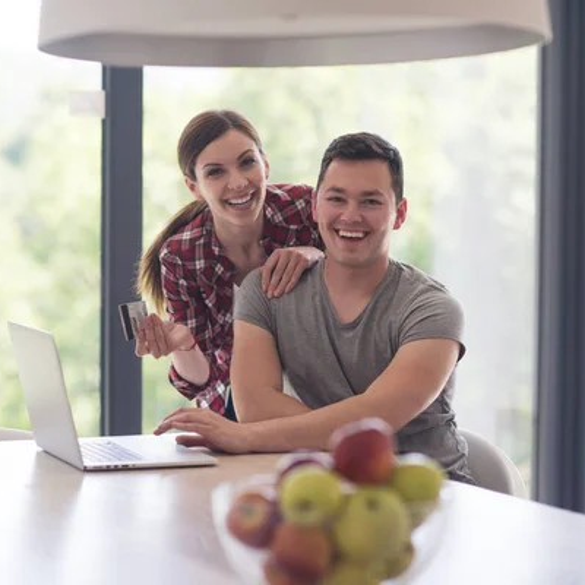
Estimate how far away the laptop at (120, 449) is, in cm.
242.0
